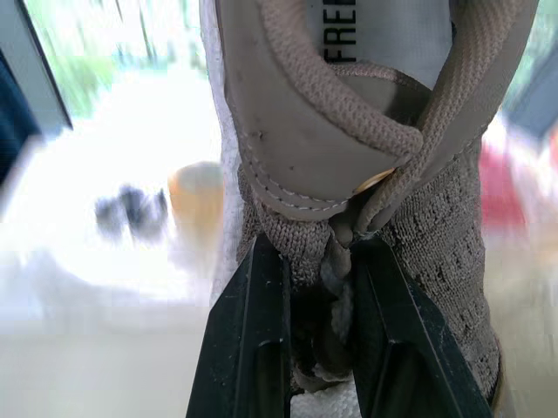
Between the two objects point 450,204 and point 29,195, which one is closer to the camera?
point 450,204

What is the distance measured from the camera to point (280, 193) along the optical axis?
63 mm

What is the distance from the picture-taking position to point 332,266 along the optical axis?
73 millimetres

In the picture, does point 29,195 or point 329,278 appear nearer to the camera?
point 329,278

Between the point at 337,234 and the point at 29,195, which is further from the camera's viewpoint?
the point at 29,195

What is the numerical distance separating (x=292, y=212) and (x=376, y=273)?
0.070 feet

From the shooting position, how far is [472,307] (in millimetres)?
93

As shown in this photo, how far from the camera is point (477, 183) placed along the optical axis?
9.4 centimetres

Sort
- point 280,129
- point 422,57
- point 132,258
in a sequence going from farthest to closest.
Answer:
point 132,258 → point 422,57 → point 280,129

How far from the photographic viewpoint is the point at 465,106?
0.061 meters

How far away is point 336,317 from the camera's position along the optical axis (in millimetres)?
74

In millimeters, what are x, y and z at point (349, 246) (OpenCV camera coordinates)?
(15, 8, 75)

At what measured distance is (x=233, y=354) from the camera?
0.058 m

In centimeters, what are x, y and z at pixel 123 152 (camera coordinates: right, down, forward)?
(-18.7, -6.7, 41.2)

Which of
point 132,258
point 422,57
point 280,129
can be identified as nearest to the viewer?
point 280,129

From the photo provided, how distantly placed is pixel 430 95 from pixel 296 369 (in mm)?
67

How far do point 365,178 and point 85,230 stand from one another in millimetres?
352

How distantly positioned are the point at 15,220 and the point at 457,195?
442mm

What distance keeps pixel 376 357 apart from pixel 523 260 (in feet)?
1.000

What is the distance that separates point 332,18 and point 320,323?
70mm

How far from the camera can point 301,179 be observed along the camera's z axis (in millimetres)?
61

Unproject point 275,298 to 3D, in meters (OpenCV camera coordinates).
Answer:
(-0.001, 0.016, 0.063)

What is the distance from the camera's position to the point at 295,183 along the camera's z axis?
62 millimetres
